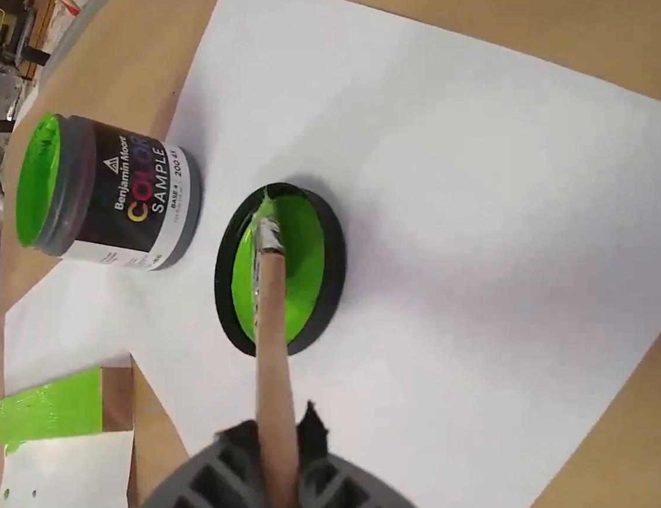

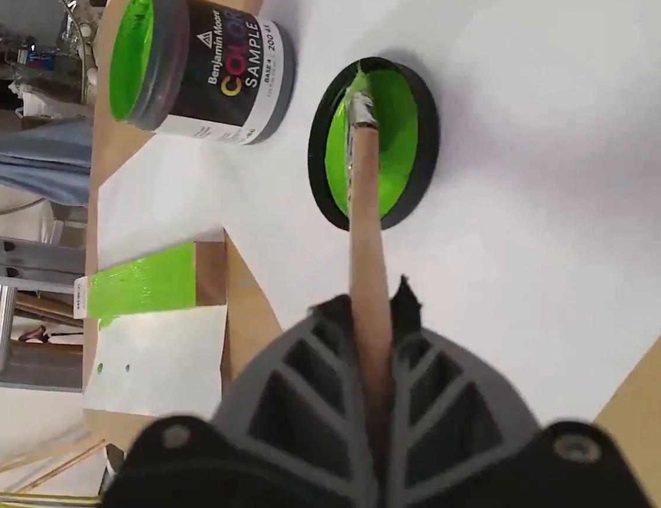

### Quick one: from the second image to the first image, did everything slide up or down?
down

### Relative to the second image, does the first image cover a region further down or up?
up

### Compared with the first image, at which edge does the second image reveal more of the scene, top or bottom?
bottom

